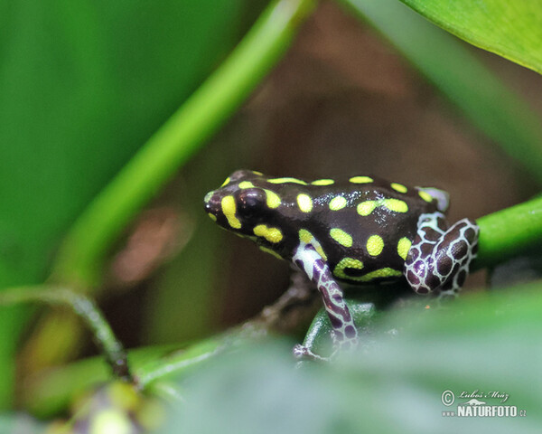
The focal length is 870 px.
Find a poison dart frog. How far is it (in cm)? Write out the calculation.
Location: (348, 235)
Opposite edges: (204, 202), (470, 259)
Span in the image = sqrt((470 - 204)^2 + (259 - 202)^2) = 272 px
Actual span ≈ 1.8 cm
Distance from the camera = focal length * actual span / span in the image = 870 * 1.8 / 272 = 5.8 cm
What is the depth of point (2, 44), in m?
0.064
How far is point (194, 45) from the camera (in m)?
0.071
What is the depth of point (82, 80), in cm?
6.7
